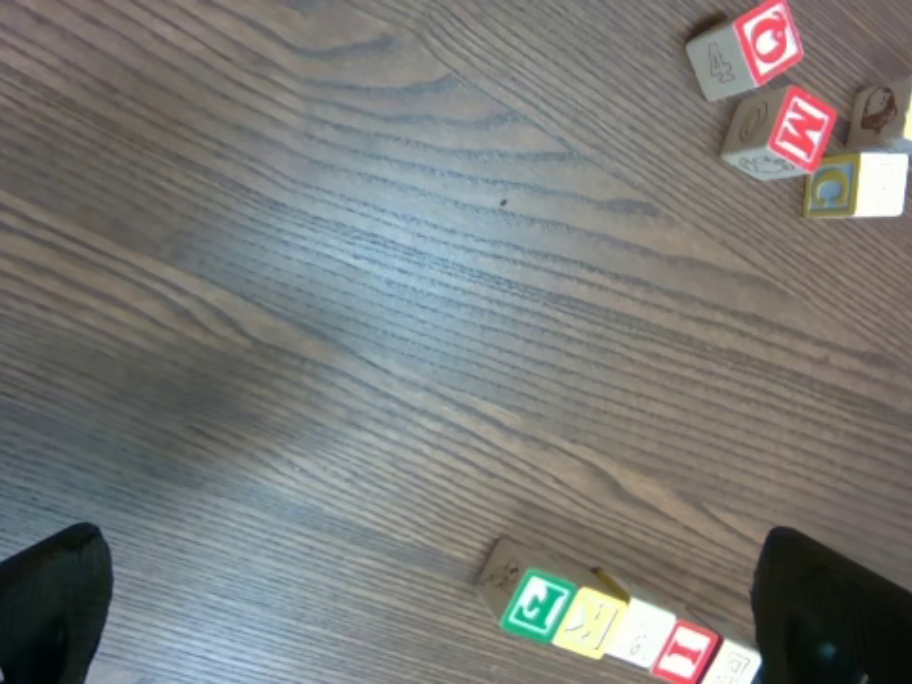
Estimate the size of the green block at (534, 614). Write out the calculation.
Physical size ≈ 2.9 cm
Opposite edges: (525, 635), (552, 577)
Size in pixels = √((552 - 525)² + (635 - 577)²) = 64 px
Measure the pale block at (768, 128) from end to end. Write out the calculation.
Physical size ≈ 4.3 cm
Opposite edges: (736, 112), (823, 155)
Size in pixels = √((823 - 736)² + (155 - 112)²) = 97 px
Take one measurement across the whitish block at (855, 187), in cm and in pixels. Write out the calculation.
Physical size ≈ 3.0 cm
Opposite edges: (855, 154), (855, 217)
Size in pixels = 217 - 154 = 63 px
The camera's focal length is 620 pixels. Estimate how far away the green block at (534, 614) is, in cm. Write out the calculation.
Depth = focal length · physical size / size in pixels = 620 · 2.9 / 64 = 28.1 cm
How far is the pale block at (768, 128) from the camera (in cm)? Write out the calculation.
Depth = focal length · physical size / size in pixels = 620 · 4.3 / 97 = 27.5 cm
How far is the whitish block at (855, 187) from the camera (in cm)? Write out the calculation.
Depth = focal length · physical size / size in pixels = 620 · 3.0 / 63 = 29.5 cm
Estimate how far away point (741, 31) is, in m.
0.26
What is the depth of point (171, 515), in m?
0.25
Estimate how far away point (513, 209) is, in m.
0.27
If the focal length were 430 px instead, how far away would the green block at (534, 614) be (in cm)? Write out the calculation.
Depth = focal length · physical size / size in pixels = 430 · 2.9 / 64 = 19.5 cm
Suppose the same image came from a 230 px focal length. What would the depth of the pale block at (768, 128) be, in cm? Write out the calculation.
Depth = focal length · physical size / size in pixels = 230 · 4.3 / 97 = 10.2 cm
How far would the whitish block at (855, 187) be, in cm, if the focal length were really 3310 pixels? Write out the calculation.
Depth = focal length · physical size / size in pixels = 3310 · 3.0 / 63 = 157.6 cm
